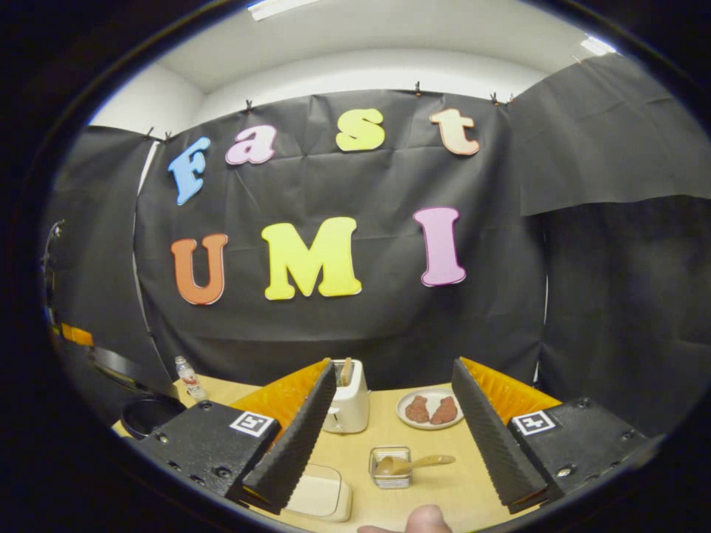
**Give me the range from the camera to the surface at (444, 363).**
About 0.798 m.

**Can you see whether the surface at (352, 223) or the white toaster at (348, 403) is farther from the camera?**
The surface at (352, 223).

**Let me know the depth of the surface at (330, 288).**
About 0.842 m.

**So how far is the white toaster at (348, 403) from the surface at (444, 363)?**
About 0.496 m.

